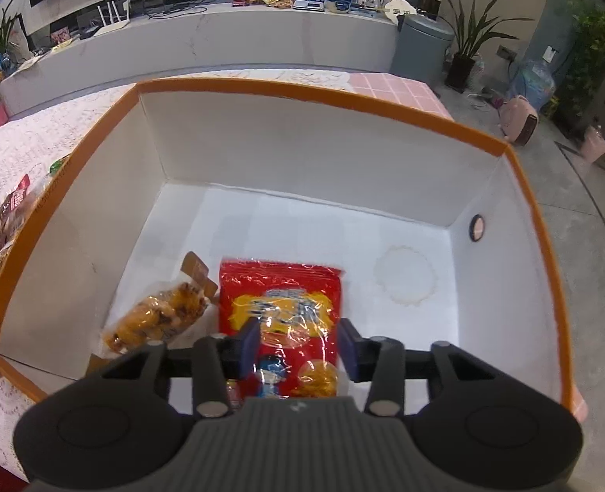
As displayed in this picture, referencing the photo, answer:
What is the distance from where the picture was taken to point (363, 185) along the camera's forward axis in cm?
23.8

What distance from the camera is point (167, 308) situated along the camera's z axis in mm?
144

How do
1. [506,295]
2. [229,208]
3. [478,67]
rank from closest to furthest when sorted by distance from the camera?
[506,295]
[229,208]
[478,67]

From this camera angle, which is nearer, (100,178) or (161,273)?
(100,178)

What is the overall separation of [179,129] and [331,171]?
5.08 inches

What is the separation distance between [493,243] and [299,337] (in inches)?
6.08

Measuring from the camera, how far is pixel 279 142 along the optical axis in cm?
21.2

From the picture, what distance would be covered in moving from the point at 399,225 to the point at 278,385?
0.581 feet

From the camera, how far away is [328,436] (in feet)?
0.152

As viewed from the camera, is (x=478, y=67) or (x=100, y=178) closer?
(x=100, y=178)

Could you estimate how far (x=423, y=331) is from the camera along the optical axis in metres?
0.211

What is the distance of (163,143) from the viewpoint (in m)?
0.226

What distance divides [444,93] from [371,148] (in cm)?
151.0

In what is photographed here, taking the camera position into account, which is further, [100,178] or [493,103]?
[493,103]

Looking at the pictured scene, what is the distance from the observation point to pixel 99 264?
180 mm

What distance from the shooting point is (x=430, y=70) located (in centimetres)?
107.0

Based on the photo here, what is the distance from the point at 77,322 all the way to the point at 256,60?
146.1cm

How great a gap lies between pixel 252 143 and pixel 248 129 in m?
0.014

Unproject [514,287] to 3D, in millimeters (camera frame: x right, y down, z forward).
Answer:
(136, 25, 150)

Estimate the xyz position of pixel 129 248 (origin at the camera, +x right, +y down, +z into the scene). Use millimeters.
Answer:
(-149, 1, 221)

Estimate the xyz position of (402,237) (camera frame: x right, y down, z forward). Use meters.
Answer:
(0.090, -0.008, 0.253)

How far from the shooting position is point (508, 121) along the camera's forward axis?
1112mm

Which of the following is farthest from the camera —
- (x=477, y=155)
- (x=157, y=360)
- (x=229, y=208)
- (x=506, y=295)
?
(x=229, y=208)
